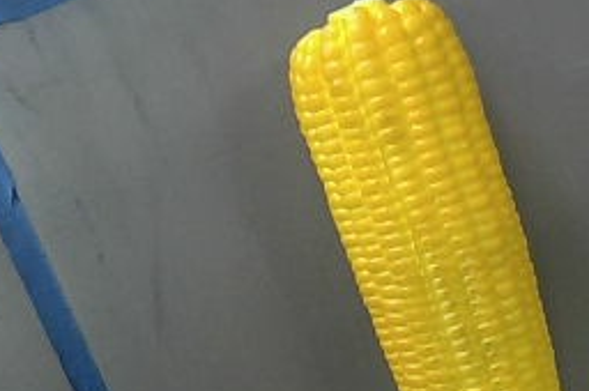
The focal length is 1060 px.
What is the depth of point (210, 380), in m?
0.335
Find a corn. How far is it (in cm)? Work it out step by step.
Position in the image: (387, 100)
Edges: (374, 326), (532, 269)
Size in pixels = √((532 − 374)² + (326 − 269)²) = 168 px
Real size ≈ 4.8 cm
Depth = focal length × real size ÷ size in pixels = 1060 × 4.8 ÷ 168 = 30.3 cm
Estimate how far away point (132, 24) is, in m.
0.318
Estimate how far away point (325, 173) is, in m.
0.297
